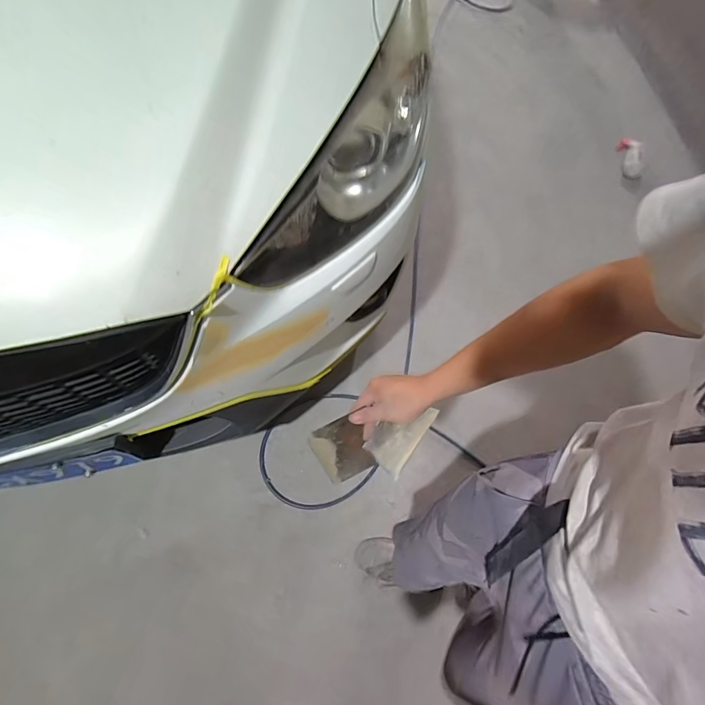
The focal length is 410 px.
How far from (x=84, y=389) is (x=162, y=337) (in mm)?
146

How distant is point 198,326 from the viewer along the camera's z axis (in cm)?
59.1

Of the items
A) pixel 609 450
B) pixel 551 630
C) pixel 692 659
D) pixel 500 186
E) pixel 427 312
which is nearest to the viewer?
pixel 692 659

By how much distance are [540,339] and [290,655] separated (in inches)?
43.95

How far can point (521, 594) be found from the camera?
532mm

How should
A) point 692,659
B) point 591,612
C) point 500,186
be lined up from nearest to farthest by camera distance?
point 692,659 → point 591,612 → point 500,186

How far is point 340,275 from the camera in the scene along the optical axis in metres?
0.707

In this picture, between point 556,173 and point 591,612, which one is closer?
point 591,612

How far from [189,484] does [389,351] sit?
761 millimetres

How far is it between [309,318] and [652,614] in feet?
1.956

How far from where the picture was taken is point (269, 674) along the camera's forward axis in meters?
1.090

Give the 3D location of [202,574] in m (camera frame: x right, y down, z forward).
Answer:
(-0.430, 0.633, 1.162)

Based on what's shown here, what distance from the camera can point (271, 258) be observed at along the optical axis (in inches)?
26.70

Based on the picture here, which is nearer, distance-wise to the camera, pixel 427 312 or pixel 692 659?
pixel 692 659

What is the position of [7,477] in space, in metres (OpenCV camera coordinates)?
(-0.657, 0.238, 0.776)

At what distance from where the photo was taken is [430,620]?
1116mm

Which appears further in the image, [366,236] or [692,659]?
[366,236]

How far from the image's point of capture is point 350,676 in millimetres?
1095

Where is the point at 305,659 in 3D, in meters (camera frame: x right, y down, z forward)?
(-0.126, 0.828, 1.095)

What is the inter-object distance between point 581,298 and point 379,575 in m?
0.977

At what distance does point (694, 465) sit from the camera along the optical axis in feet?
0.764

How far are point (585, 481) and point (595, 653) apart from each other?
152mm

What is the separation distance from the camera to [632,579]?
11.46 inches
